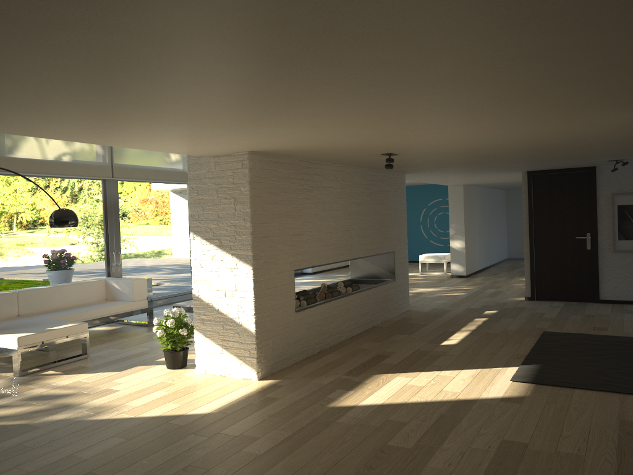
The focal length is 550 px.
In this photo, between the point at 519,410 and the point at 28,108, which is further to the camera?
the point at 519,410

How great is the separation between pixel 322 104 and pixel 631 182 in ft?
21.0

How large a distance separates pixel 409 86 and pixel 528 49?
626mm

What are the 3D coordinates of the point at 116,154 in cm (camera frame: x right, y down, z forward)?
(-306, -117, 840)

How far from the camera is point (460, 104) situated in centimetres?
298

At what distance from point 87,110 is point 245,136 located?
126 centimetres

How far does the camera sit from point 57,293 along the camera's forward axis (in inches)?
266

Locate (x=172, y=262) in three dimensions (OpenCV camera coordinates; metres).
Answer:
(-2.49, 0.55, 9.46)

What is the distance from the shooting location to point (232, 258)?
15.6 feet

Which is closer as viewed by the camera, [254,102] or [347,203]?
[254,102]

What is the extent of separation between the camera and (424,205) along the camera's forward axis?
50.6ft

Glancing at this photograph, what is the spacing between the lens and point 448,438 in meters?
3.33

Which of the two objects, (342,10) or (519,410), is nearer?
(342,10)

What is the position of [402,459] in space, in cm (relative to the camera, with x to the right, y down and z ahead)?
(48, 128, 306)

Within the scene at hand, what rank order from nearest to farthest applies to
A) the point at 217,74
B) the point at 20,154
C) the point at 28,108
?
the point at 217,74, the point at 28,108, the point at 20,154

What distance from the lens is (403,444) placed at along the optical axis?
10.7ft

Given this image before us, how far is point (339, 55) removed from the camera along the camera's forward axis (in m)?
2.01

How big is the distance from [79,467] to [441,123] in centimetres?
301

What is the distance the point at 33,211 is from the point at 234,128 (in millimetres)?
5009

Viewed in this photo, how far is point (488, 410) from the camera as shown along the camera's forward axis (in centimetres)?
377

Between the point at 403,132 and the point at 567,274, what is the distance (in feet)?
17.4

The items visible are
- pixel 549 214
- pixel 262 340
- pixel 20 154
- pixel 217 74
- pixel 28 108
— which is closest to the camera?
pixel 217 74

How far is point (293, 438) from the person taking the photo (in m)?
3.41
